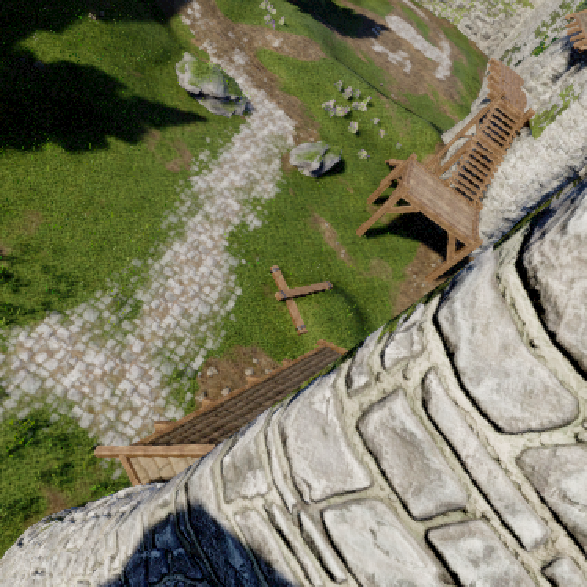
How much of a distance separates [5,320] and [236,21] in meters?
24.4

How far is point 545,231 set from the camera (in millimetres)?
1984

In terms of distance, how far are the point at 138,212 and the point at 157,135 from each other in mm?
4911

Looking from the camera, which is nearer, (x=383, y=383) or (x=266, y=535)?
(x=383, y=383)

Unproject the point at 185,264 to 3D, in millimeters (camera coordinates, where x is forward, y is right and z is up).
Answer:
(17388, -3883, 1051)

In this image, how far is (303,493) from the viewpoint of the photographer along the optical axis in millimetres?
2910

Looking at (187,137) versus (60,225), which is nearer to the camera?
(60,225)

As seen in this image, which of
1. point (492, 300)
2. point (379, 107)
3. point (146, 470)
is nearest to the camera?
point (492, 300)

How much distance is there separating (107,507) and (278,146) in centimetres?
2124

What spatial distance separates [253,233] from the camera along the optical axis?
20.3 metres

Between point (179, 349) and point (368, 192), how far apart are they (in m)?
15.3

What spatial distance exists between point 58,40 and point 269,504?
21456 mm

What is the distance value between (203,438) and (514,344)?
7092 mm

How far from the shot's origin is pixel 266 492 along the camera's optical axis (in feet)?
10.3

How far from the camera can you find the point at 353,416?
2584mm

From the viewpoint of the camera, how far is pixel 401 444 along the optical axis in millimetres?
2393

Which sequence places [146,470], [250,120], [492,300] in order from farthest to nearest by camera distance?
[250,120]
[146,470]
[492,300]

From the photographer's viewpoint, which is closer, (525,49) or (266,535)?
(266,535)

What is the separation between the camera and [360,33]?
4007 cm

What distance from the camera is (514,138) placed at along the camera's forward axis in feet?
86.9

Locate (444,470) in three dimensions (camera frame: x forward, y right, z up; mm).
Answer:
(2280, 621, -745)

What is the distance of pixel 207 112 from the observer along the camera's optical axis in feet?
76.8

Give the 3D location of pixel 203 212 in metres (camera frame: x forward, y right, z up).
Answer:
(19.36, -3.64, 3.21)
